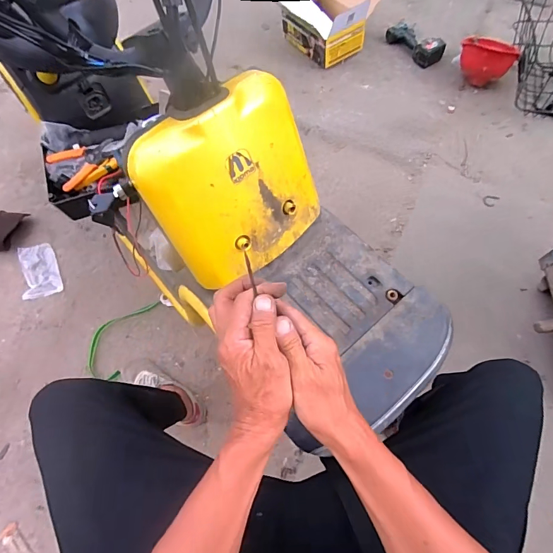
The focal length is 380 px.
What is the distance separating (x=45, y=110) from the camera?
0.881m

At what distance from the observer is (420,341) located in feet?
1.657

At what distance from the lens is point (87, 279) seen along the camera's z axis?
121.1cm

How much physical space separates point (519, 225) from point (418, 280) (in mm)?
373

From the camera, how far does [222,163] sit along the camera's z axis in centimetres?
41.9

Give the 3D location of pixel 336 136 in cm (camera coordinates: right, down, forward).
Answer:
(22.2, -52.0, 140.4)

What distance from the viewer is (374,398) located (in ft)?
1.570

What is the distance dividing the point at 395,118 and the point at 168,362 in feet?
3.808

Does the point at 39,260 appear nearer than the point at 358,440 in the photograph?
No

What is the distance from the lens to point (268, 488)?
510 millimetres

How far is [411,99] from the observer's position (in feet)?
4.640

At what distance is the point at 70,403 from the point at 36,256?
837 millimetres

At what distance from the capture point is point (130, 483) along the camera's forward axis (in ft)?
1.745

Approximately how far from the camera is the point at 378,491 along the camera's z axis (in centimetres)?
33.2

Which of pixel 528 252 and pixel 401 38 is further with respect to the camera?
pixel 401 38

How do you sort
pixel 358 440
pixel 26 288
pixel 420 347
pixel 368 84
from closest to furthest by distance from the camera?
pixel 358 440 → pixel 420 347 → pixel 26 288 → pixel 368 84

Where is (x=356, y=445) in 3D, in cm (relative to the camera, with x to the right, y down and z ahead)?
(7.2, 15.2, 33.9)

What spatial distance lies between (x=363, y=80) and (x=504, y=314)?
39.26 inches

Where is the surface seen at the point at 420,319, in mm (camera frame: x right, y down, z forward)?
(196, 58, 515)

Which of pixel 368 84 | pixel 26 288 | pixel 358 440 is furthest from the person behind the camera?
pixel 368 84

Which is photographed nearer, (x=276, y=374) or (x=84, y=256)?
(x=276, y=374)

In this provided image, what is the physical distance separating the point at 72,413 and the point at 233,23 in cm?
166.1

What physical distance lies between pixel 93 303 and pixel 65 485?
731 millimetres
